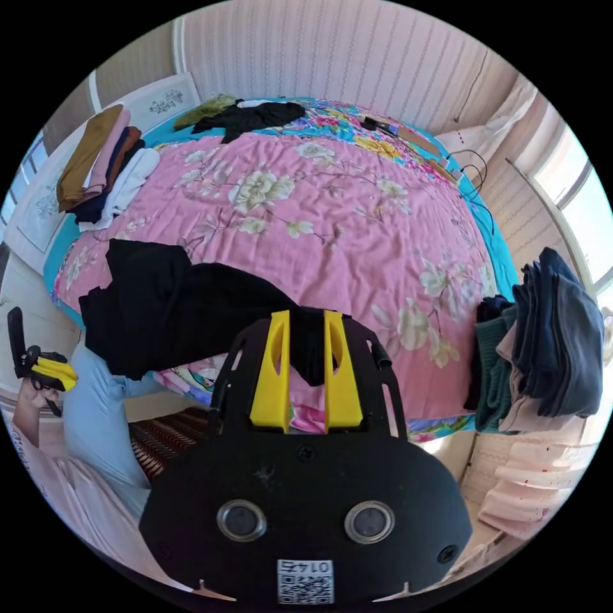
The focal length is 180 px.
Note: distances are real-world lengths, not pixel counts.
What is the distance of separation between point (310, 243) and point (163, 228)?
1.254ft

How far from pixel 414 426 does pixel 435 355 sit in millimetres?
149

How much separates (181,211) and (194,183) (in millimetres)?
130

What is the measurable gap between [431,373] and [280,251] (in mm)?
379

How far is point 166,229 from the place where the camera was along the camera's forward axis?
34.1 centimetres

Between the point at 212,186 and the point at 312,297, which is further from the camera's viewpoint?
the point at 212,186

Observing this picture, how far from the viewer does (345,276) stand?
0.329 meters

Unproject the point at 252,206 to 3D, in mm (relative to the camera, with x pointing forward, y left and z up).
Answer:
(374, 135, 257)

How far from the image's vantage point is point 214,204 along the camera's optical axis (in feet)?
1.229

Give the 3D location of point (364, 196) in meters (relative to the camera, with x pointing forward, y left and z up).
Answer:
(0.413, -0.150, 0.316)

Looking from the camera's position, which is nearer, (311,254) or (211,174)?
(311,254)

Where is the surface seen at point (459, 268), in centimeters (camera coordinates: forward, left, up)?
(38.3, -41.7, 12.6)

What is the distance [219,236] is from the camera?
0.341m

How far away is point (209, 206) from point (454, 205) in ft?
2.775

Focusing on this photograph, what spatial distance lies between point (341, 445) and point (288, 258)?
32.3 cm

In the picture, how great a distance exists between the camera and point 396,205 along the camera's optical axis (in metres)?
0.420

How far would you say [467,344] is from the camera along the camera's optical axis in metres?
0.314

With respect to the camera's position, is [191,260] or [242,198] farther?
[242,198]

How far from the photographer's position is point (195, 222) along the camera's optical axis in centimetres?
35.2

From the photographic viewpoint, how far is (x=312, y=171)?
1.393 ft

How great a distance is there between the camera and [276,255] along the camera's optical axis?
0.331 meters
